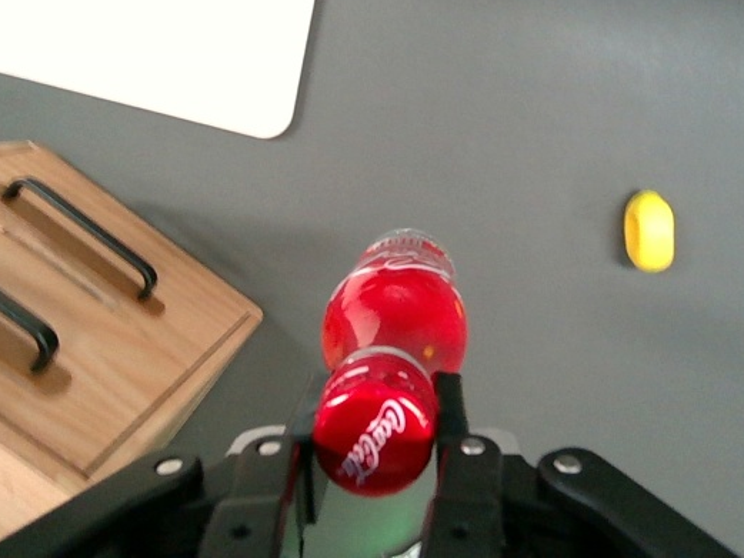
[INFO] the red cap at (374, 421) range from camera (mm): 120
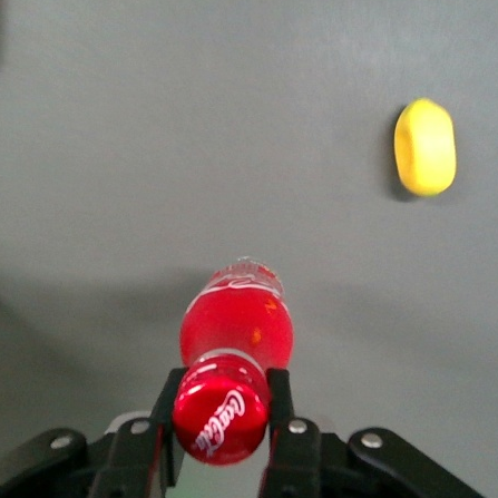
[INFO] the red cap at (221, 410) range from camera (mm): 119
